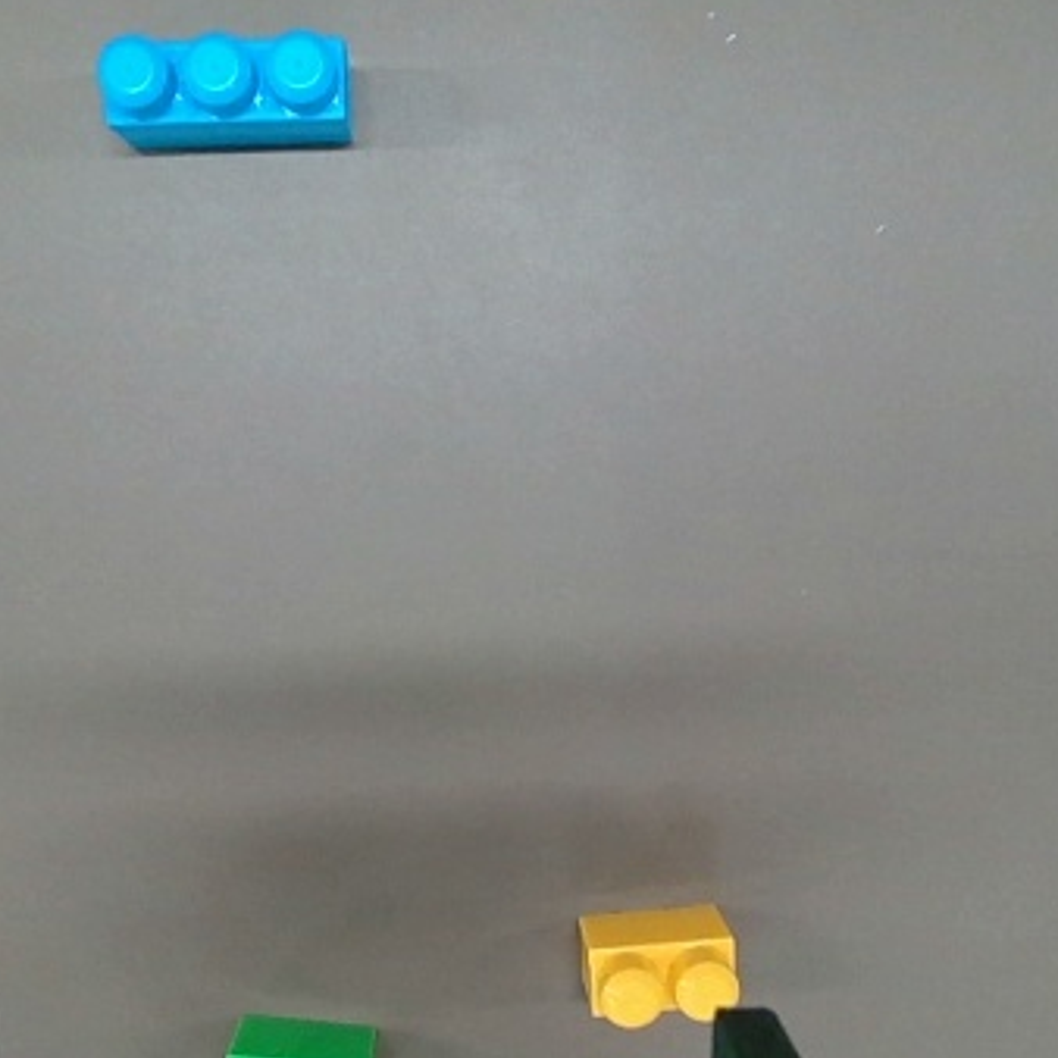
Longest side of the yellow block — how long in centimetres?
6.4
